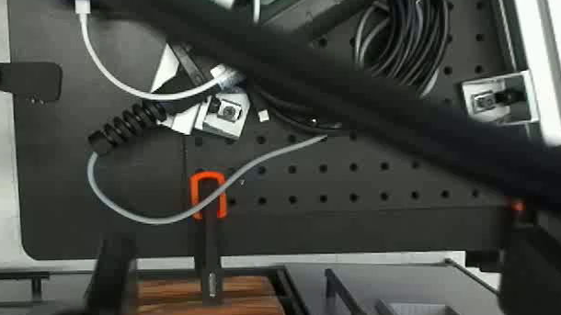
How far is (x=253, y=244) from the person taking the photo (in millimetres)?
591

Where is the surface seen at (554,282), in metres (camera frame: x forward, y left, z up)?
(0.144, -0.056, -0.026)

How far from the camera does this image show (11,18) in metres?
0.559

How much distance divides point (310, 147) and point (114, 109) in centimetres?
17.1

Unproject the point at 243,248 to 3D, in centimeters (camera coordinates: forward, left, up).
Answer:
(59.1, 3.3, -8.0)

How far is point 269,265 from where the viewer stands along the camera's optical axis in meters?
1.341

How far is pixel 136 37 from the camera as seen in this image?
56.5 centimetres

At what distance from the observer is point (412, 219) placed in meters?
0.605

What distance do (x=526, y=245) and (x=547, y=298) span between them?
0.014 m

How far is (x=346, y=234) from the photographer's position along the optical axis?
59.9 centimetres

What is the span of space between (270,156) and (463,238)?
189 millimetres

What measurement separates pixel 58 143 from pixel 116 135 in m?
0.057

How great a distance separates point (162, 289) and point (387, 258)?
47.2 centimetres

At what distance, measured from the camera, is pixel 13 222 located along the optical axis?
4.327 ft

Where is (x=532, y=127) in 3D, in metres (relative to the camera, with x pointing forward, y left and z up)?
(0.592, -0.209, 0.025)

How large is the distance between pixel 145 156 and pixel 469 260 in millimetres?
332

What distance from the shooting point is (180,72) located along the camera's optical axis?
1.844 ft

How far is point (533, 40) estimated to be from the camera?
57.3 cm
